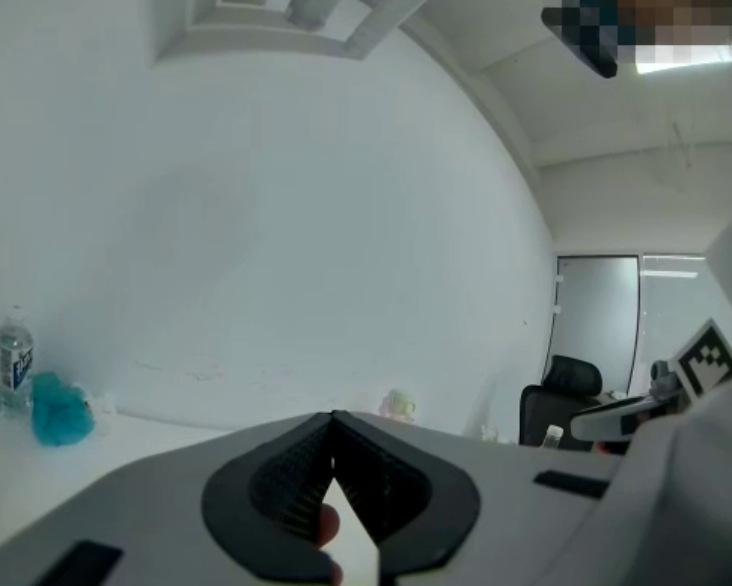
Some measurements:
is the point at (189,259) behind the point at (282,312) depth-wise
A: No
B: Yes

A

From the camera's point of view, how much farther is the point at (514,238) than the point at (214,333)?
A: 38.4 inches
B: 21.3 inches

A

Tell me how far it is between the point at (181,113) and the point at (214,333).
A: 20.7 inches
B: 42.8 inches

A

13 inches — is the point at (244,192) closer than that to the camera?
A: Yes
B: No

B

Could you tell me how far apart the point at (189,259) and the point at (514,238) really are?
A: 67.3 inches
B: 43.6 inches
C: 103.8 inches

A

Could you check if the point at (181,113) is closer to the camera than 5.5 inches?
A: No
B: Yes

A

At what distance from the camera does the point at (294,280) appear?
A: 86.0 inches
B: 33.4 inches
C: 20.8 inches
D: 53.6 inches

C

